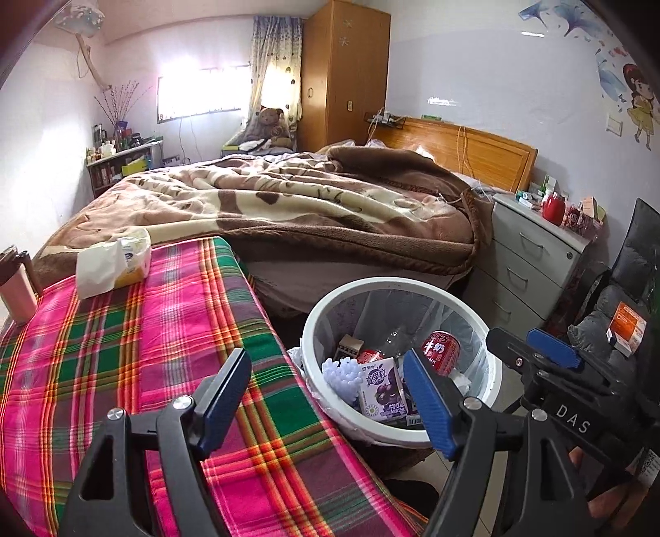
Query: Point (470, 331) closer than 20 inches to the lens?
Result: yes
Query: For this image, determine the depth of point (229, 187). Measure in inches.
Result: The depth is 34.1 inches.
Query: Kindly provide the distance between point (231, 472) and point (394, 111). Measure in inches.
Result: Around 90.6 inches.
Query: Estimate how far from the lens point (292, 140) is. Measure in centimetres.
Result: I'd say 230.6 centimetres.
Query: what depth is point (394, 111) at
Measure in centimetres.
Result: Close to 169.4 centimetres.
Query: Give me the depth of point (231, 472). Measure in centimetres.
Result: Estimated at 14.8 centimetres.
